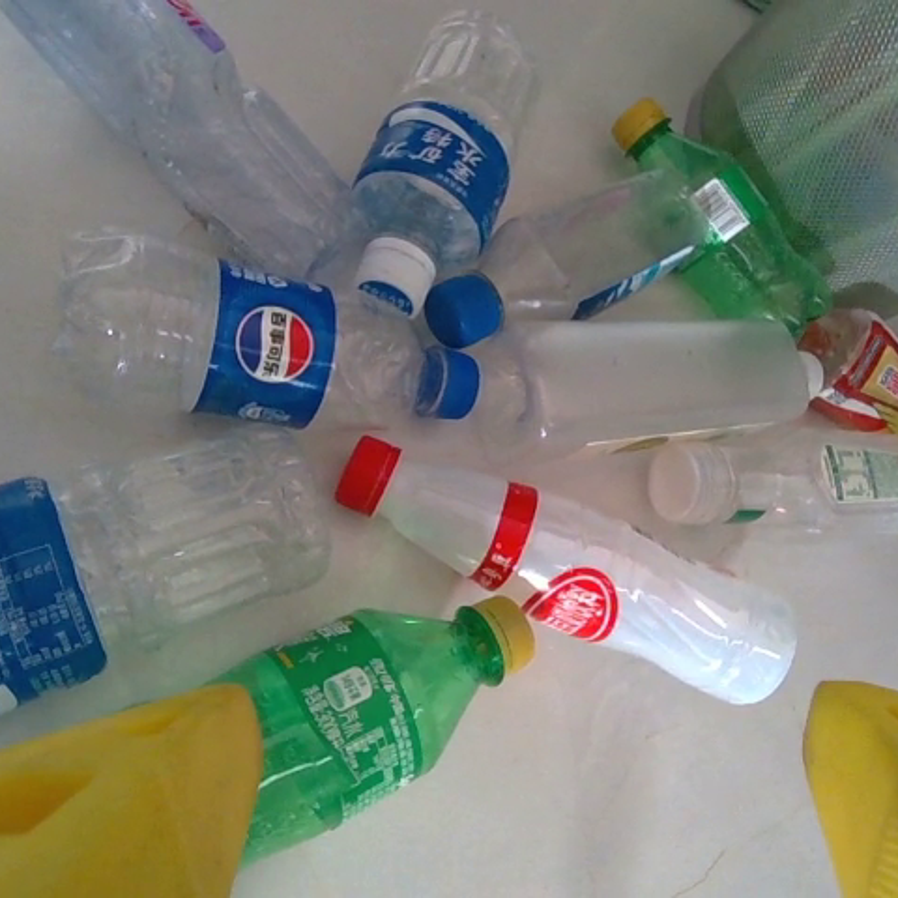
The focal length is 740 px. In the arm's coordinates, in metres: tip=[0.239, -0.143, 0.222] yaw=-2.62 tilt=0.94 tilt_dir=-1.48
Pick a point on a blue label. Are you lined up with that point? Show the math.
Blue label: at (8, 631)
Going straight down, the gripper lands at: (284, 733)
Error right in the picture ≈ -0.073 m
Error up in the picture ≈ 0.025 m
Picture right, in the arm's axes = (cos(yaw), sin(yaw)) = (cos(-2.62), sin(-2.62)) = (-0.867, -0.498)
Picture up, in the arm's axes = (-sin(yaw), cos(yaw)) = (0.498, -0.867)
Move = error right × picture right + error up × picture up = -0.073 × (-0.867, -0.498) + 0.025 × (0.498, -0.867) = (0.076, 0.015) m
New position = tip + move = (0.239, -0.143) + (0.076, 0.015) = (0.315, -0.128) m
Distance to move = √(0.076² + 0.015²) = 0.077 m
Lined up (within 0.02 m)? 0.077 ≥ 0.02, so no
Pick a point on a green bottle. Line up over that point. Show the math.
Green bottle: at (362, 700)
Going straight down, the gripper lands at: (284, 733)
Error right in the picture ≈ 0.022 m
Error up in the picture ≈ 0.009 m
Picture right, in the arm's axes = (cos(yaw), sin(yaw)) = (cos(-2.62), sin(-2.62)) = (-0.867, -0.498)
Picture up, in the arm's axes = (-sin(yaw), cos(yaw)) = (0.498, -0.867)
Move = error right × picture right + error up × picture up = 0.022 × (-0.867, -0.498) + 0.009 × (0.498, -0.867) = (-0.015, -0.019) m
New position = tip + move = (0.239, -0.143) + (-0.015, -0.019) = (0.224, -0.162) m
Distance to move = √((-0.015)² + (-0.019)²) = 0.024 m
Lined up before the move (within 0.02 m)? 0.024 ≥ 0.02, so no
